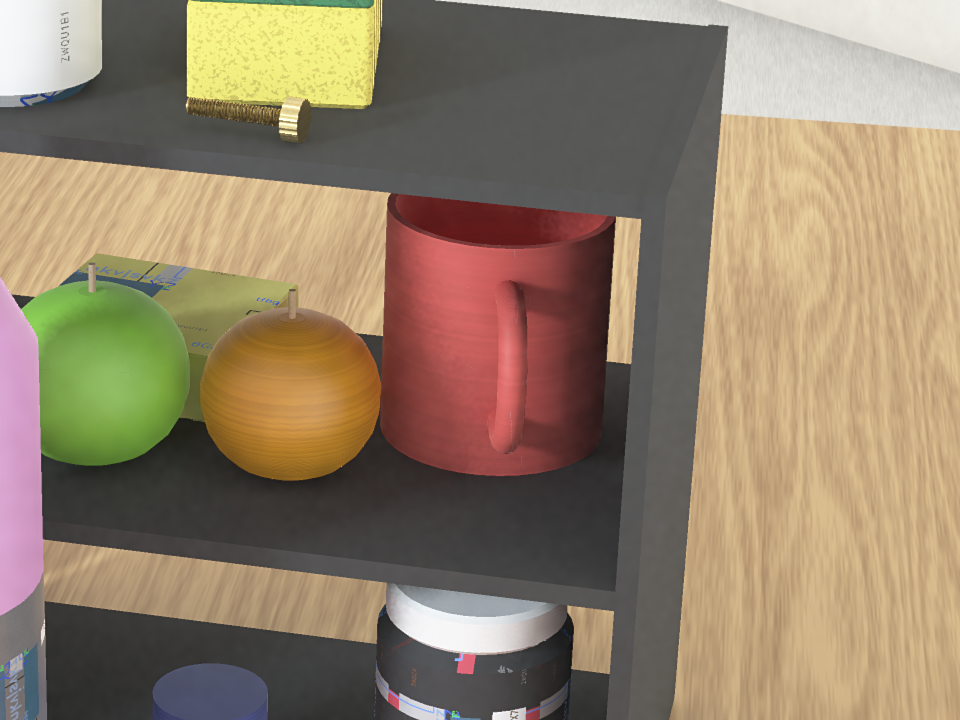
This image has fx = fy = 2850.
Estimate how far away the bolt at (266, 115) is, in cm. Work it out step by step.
Real size ~ 4.1 cm
Edge pixels: (186, 104), (310, 121)
Size in the image = sqrt((310 - 186)**2 + (121 - 104)**2) = 125 px
Distance = focal length * real size / size in the image = 2850 * 4.1 / 125 = 93.5 cm
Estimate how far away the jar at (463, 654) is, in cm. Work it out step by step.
Real size ~ 6.9 cm
Edge pixels: (376, 651), (571, 658)
Size in the image = sqrt((571 - 376)**2 + (658 - 651)**2) = 195 px
Distance = focal length * real size / size in the image = 2850 * 6.9 / 195 = 100.8 cm
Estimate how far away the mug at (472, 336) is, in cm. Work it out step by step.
Real size ~ 8.0 cm
Edge pixels: (383, 330), (607, 345)
Size in the image = sqrt((607 - 383)**2 + (345 - 330)**2) = 225 px
Distance = focal length * real size / size in the image = 2850 * 8.0 / 225 = 101.3 cm
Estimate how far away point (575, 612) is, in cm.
122.0
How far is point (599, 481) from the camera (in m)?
1.008
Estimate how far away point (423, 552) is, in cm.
95.3
